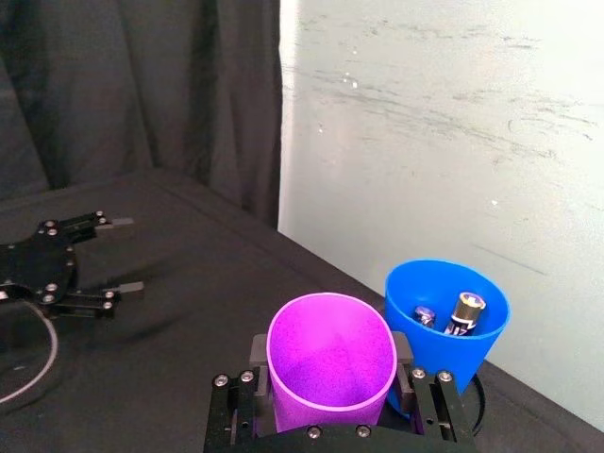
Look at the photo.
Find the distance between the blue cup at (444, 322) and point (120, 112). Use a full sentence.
A straight line from the blue cup at (444, 322) to point (120, 112) would be 70.8 cm long.
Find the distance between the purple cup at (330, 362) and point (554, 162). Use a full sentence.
A straight line from the purple cup at (330, 362) to point (554, 162) would be 53.3 cm long.
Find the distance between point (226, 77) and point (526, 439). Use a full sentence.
A straight line from point (226, 77) to point (526, 439) would be 78.5 cm long.
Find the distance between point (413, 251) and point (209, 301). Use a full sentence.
A straight line from point (413, 251) to point (209, 301) would be 47.9 cm long.
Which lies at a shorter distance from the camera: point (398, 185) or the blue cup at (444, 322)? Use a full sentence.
Measured from the camera, the closer of point (398, 185) and the blue cup at (444, 322) is the blue cup at (444, 322).
